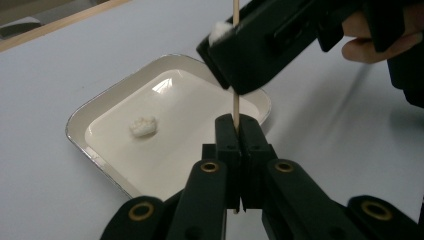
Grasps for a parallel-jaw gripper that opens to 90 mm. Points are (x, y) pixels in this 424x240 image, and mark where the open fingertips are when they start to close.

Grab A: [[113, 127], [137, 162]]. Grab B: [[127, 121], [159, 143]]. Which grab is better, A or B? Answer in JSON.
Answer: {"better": "B", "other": "misses"}

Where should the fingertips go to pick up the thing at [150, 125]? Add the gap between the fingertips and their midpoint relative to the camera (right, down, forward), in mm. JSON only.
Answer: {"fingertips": [[120, 140], [167, 120]], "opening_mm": 47, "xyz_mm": [-64, 10, 207]}

